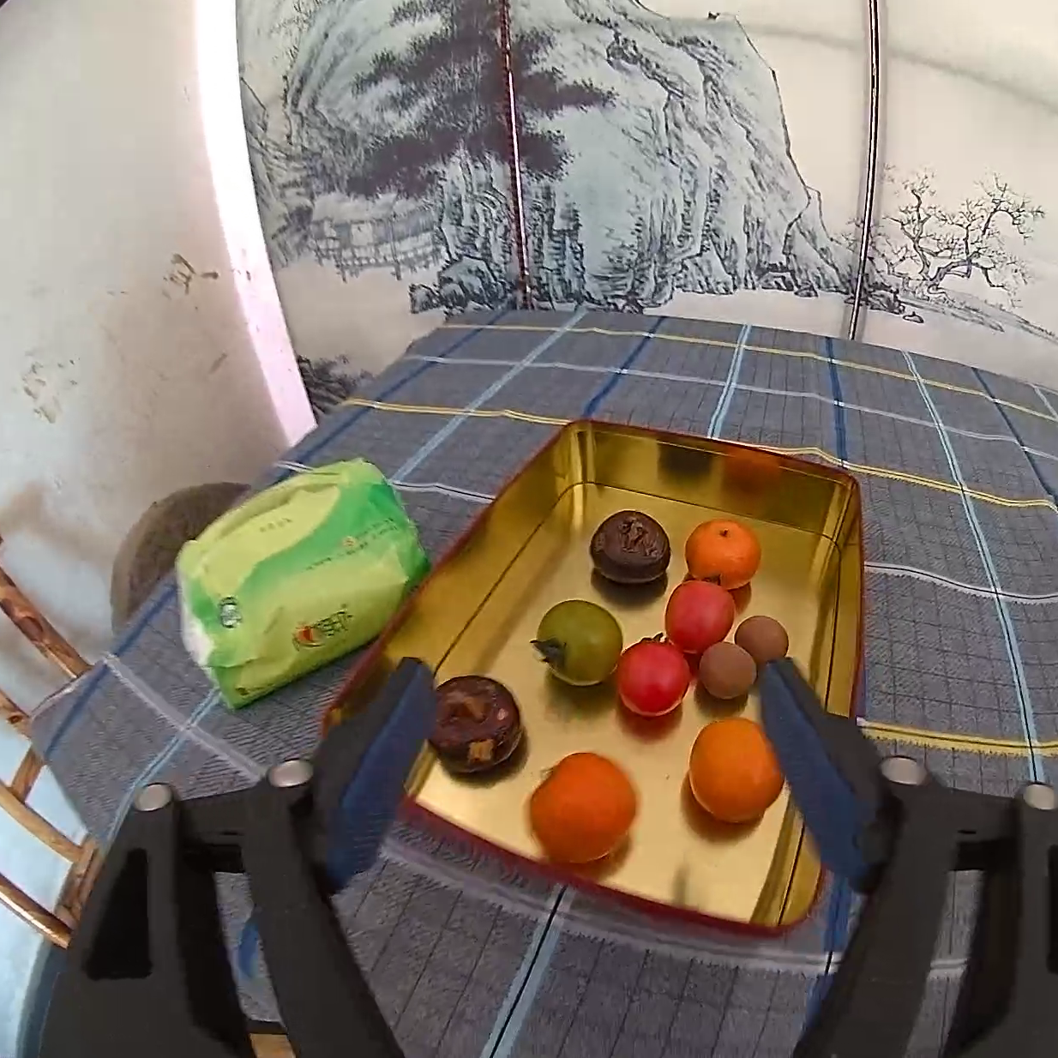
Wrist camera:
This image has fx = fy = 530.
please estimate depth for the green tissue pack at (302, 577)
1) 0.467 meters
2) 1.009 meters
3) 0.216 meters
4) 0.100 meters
3) 0.216 meters

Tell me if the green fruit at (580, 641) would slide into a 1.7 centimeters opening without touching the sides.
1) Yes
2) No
2) No

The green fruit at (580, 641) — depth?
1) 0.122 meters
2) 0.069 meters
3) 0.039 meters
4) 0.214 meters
4) 0.214 meters

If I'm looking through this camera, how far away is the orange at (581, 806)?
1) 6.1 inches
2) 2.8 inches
1) 6.1 inches

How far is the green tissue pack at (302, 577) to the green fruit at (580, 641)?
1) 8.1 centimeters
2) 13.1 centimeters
2) 13.1 centimeters

